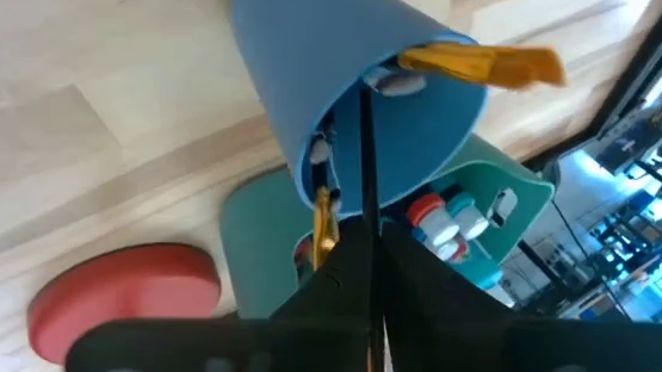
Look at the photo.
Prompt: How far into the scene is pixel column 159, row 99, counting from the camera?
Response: Looks like 225 mm.

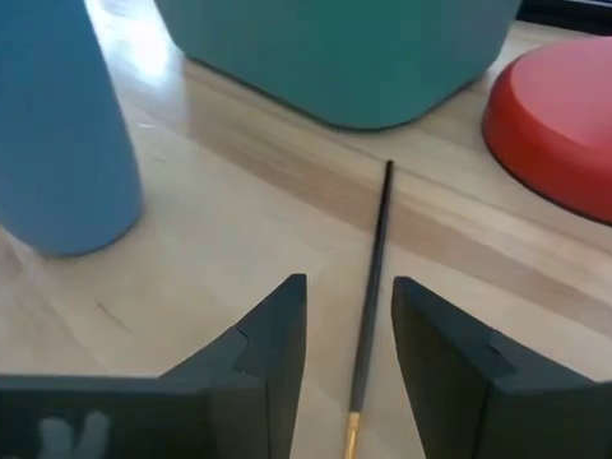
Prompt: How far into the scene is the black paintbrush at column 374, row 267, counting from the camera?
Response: Looks like 172 mm.

